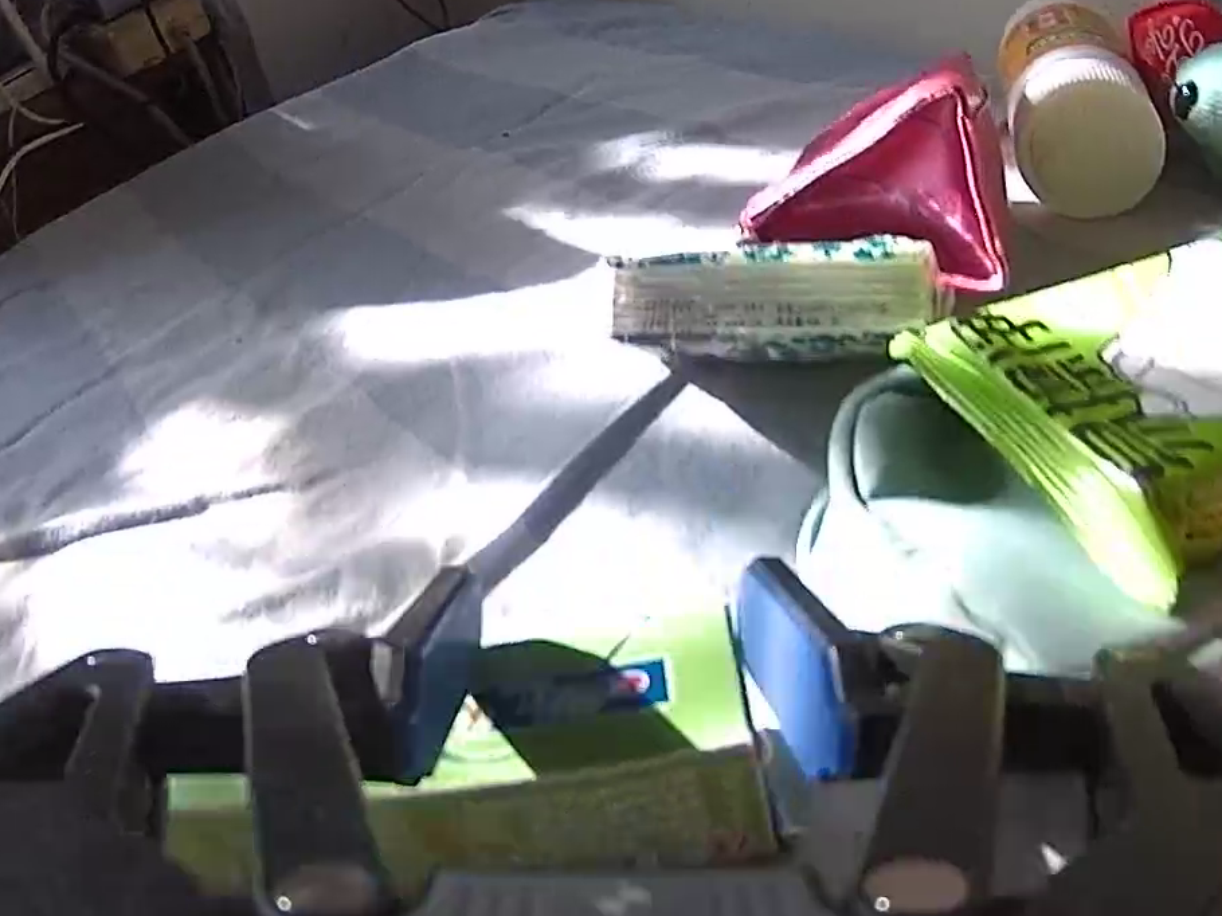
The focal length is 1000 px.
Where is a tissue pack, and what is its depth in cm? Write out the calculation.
Position in the image: (771, 309)
Opposite edges: (611, 312), (950, 292)
Size in the image = √((950 − 611)² + (312 − 292)²) = 340 px
Actual size ≈ 8.0 cm
Depth = focal length × actual size / size in the image = 1000 × 8.0 / 340 = 23.5 cm
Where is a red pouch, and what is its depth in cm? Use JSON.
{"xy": [905, 188], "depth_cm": 24.4}
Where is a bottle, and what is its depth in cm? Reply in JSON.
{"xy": [1080, 108], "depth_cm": 28.3}
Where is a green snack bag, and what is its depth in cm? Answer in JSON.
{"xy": [1214, 390], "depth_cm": 16.5}
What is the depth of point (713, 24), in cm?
51.5
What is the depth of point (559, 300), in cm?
31.8
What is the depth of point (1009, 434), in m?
0.177
